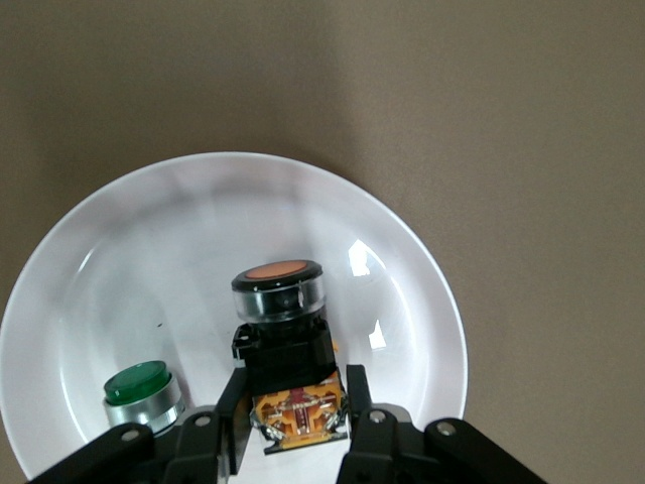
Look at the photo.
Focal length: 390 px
Depth of the green cap at [142, 396] from the viewer? No need to be exact. Say it as you would aloud.
Answer:
Fourteen centimetres.
Which is at a greater distance from the camera, the spot at [74, 440] or the orange switch at [284, 348]?
Answer:
The spot at [74, 440].
Camera distance of the spot at [44, 290]? No need to be exact. Say it as you would aloud.
Answer:
Fifteen centimetres.
Range to the spot at [278, 98]? No need to be exact. Say it as you would aloud.
Answer:
Sixteen centimetres.
What's the z-distance of the spot at [582, 303] from the camera? No need to be exact. Say it as you would aloud.
Answer:
Eighteen centimetres.
